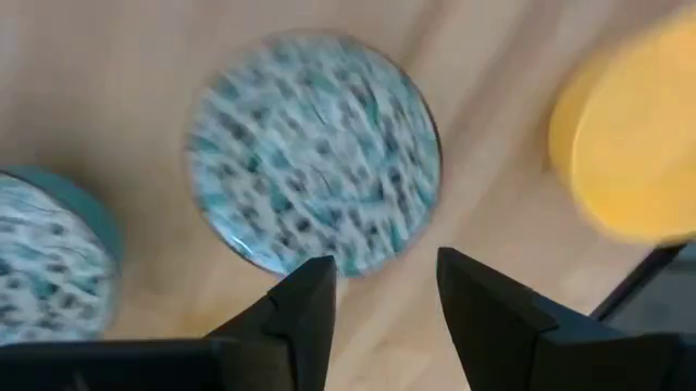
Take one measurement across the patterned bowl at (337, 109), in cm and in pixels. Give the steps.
Actual size ≈ 12.0 cm
Edges: (188, 149), (439, 157)
Apparent size = √((439 - 188)² + (157 - 149)²) = 251 px
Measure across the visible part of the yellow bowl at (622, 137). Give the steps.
Actual size ≈ 10.6 cm
Edges: (622, 47), (622, 236)
Apparent size = 236 - 47 = 189 px
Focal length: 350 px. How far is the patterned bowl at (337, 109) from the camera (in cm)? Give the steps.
Distance from the camera = focal length · actual size / apparent size = 350 · 12.0 / 251 = 16.7 cm
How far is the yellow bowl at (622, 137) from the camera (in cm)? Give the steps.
Distance from the camera = focal length · actual size / apparent size = 350 · 10.6 / 189 = 19.6 cm
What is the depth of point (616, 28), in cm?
19.6
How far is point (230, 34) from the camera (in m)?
0.192
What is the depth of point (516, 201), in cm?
23.6
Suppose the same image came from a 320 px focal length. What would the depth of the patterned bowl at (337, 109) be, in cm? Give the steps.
Distance from the camera = focal length · actual size / apparent size = 320 · 12.0 / 251 = 15.3 cm
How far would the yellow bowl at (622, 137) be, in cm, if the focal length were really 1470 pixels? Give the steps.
Distance from the camera = focal length · actual size / apparent size = 1470 · 10.6 / 189 = 82.4 cm
